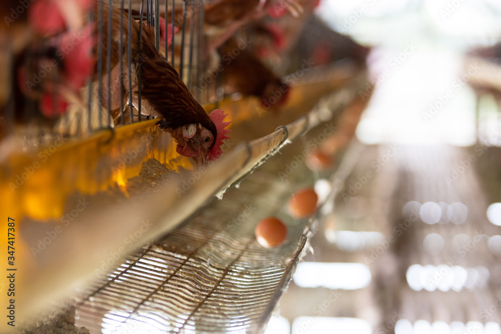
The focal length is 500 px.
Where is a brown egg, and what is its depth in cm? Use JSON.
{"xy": [270, 232], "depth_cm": 77.7}
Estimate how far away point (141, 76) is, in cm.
57.6
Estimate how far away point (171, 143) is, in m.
0.56
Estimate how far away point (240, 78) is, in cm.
107.3
